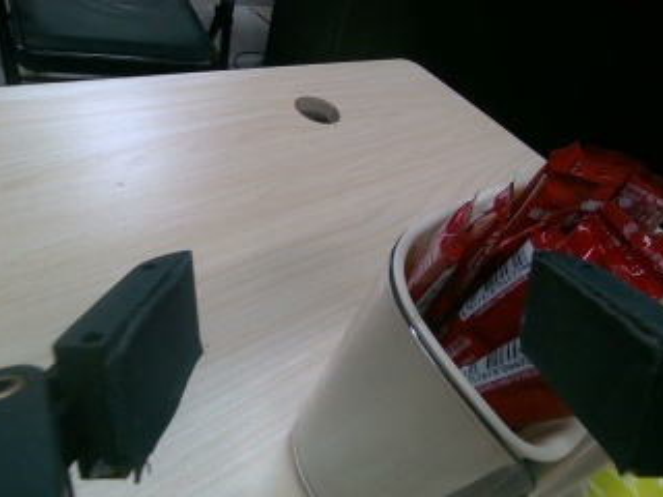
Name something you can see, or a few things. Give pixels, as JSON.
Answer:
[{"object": "red packets", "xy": [543, 243]}]

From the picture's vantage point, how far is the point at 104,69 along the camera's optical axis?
0.867 m

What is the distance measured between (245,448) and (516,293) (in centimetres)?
15.2

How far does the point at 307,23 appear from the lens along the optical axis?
130.0cm

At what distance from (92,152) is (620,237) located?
32.6 centimetres

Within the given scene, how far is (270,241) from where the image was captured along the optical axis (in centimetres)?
31.8

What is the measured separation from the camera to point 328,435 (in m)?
0.185

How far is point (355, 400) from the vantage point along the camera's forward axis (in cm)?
16.2

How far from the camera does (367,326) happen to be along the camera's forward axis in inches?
5.91

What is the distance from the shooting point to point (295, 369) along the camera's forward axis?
25.7 cm

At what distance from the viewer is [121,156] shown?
32.8 cm

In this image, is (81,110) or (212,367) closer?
(212,367)

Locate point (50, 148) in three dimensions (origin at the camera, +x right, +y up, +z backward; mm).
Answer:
(-198, 71, -310)

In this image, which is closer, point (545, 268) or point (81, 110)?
point (545, 268)

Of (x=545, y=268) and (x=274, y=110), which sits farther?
(x=274, y=110)

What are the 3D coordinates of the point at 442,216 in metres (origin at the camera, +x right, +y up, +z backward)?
(0.038, 0.011, -0.155)

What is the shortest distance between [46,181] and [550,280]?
0.310 meters

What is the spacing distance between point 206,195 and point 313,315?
0.122m
